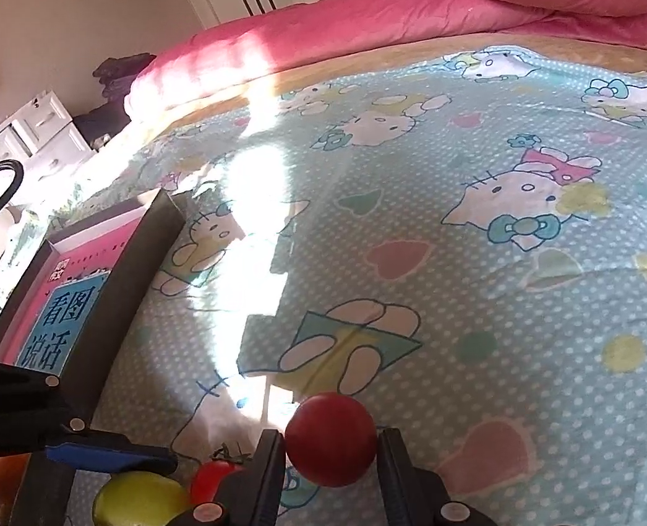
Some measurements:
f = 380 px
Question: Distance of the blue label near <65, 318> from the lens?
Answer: About 11.4 inches.

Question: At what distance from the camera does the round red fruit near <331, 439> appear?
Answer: About 4.0 inches.

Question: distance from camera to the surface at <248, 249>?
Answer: About 10.2 inches.

